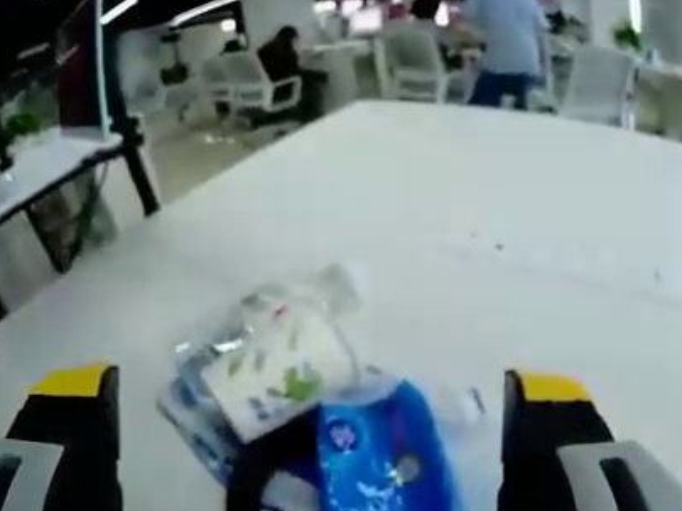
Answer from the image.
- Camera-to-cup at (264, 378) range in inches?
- About 7.3 inches from the camera.
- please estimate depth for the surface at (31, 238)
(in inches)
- Around 48.1 inches.
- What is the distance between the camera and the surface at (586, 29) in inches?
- The surface at (586, 29) sits about 137.3 inches away.
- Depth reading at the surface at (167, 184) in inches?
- I'd estimate 107.5 inches.
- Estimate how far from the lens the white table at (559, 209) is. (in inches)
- It's 16.1 inches away.
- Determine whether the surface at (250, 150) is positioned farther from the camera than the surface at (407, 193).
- yes
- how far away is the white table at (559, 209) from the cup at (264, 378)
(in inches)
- About 16.4 inches apart.
